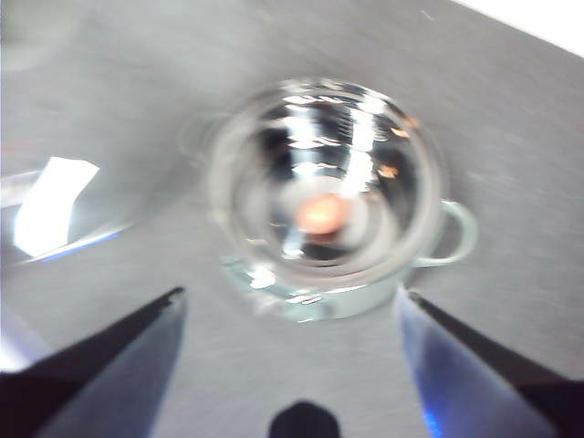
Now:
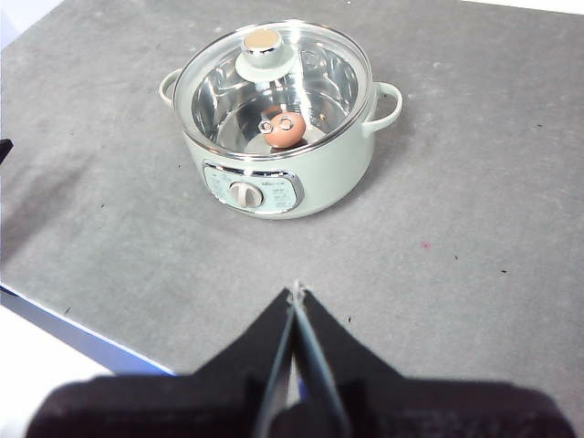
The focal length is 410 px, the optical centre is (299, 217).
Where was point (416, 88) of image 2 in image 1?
[482, 166]
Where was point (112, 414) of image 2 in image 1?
on the gripper
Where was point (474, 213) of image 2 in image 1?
hidden
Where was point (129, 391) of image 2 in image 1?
on the gripper
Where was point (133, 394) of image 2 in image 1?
on the gripper
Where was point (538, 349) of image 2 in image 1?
out of view
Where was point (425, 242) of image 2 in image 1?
hidden
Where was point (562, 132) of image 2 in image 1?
out of view
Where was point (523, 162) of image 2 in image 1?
[583, 302]
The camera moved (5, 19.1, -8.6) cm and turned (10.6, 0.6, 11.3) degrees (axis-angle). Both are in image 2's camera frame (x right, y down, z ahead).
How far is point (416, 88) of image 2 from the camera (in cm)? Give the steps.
Same point in image 1: (482, 166)
Lens distortion: small
With the camera's turn undone = (482, 166) rotated by (-10.6, -0.6, -11.3) degrees = (469, 208)
Parallax in y = 208 - 88 = 120 px
Pixels from centre = 208 - 217 = -9 px
Depth = (focal length × move down - pixels from centre × move ahead) / parallax = (410 × 19.1 - (-9) × (-8.6)) / 120 = (7831 - 77.4) / 120 = 7753.6 / 120 = 64.6 cm
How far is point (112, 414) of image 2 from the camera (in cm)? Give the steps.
Same point in image 1: it moves with the camera, so can't triangulate
Depth by eye ≈ 5.2 cm
